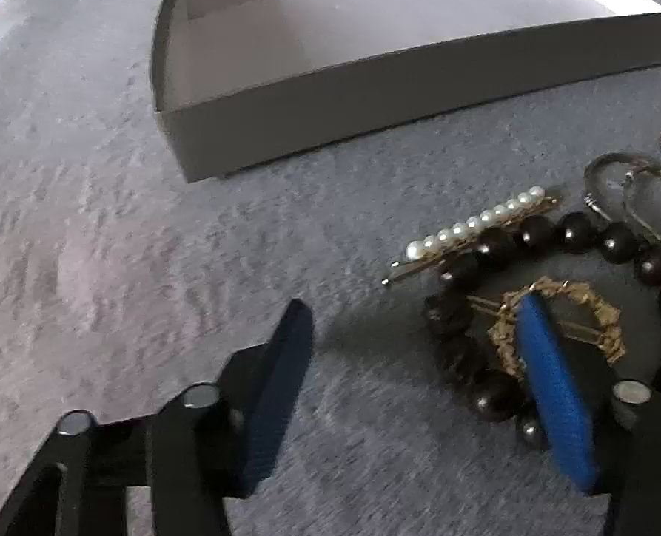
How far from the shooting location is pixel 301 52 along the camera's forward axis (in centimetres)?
23.0

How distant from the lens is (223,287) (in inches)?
5.85

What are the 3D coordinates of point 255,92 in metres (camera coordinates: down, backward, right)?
(-0.059, -0.149, -0.028)

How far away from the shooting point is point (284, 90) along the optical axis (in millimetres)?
152

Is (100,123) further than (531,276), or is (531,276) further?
(100,123)

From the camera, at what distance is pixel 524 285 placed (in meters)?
0.13

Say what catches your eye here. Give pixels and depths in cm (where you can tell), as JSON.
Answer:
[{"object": "empty gray box", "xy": [418, 90], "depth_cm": 16.8}, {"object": "dark bead bracelet", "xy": [566, 319]}]

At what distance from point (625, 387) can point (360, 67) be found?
0.437 ft

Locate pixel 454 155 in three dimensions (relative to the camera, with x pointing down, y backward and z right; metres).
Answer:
(-0.044, -0.169, 0.048)

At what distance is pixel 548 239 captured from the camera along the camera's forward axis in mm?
132

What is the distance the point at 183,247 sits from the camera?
161 mm

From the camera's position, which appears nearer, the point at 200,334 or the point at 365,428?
the point at 365,428

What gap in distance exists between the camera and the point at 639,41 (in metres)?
0.17

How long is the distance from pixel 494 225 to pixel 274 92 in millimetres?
89

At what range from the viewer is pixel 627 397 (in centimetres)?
6.8

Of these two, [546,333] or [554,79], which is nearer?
[546,333]

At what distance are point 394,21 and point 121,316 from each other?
0.22 m

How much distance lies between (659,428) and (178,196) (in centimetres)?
17.4
